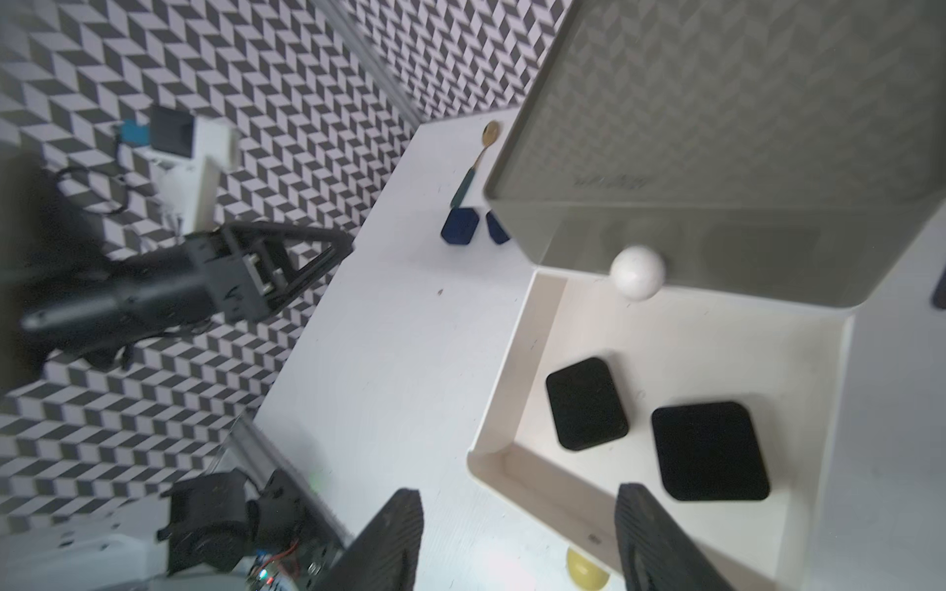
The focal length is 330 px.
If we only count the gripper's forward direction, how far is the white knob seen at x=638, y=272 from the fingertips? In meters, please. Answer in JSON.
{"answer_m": 0.098}
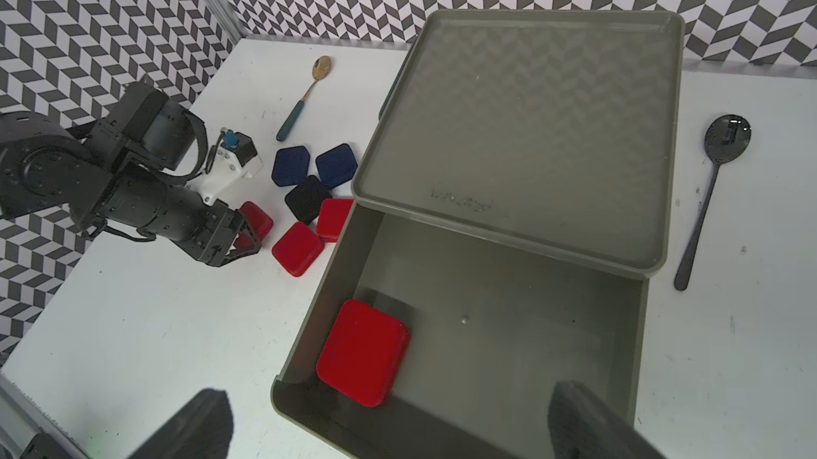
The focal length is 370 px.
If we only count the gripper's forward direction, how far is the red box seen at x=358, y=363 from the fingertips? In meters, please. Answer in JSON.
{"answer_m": 0.118}
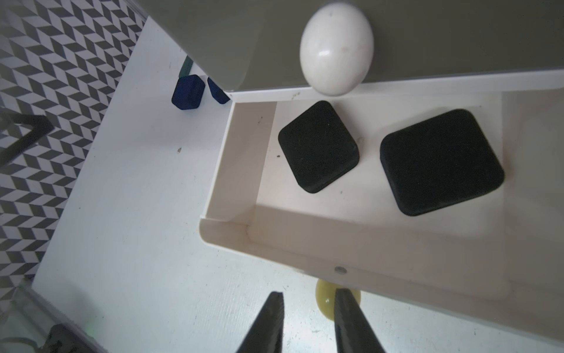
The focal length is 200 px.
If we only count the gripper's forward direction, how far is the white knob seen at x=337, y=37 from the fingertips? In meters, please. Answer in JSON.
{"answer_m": 0.021}
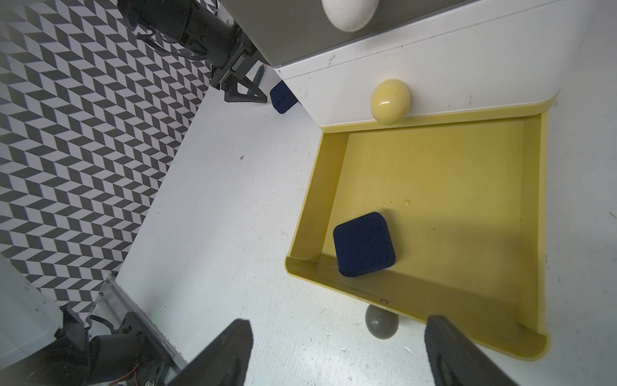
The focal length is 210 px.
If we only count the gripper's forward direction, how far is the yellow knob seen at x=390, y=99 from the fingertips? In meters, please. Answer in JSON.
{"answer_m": 0.104}
